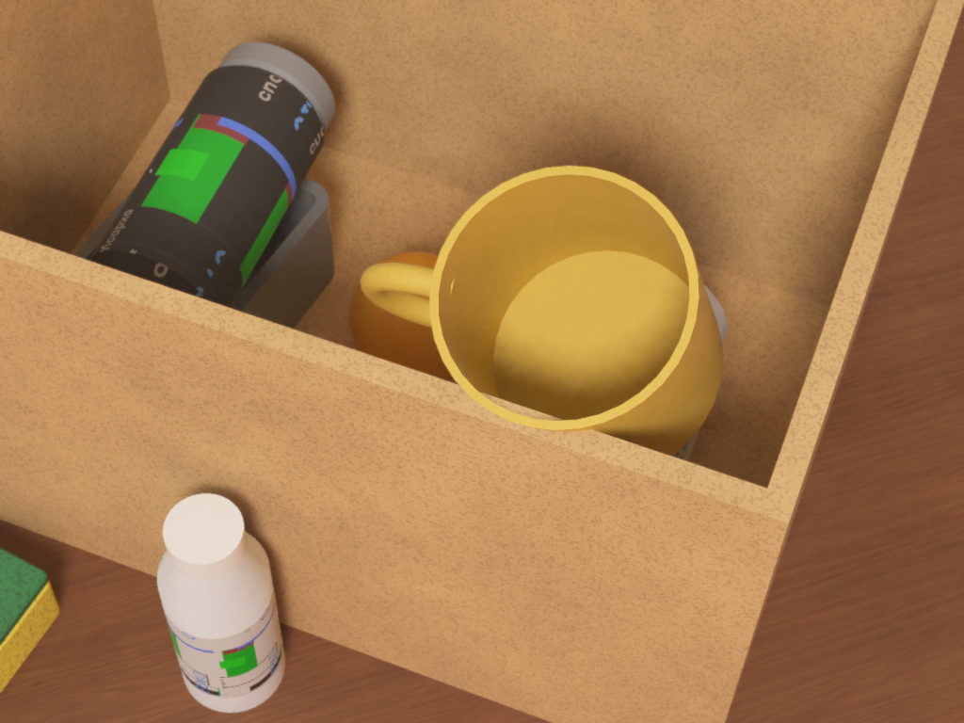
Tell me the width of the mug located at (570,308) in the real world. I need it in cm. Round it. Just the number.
9

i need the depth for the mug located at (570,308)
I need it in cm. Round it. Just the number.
71

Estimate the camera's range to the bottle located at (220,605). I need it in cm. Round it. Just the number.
71

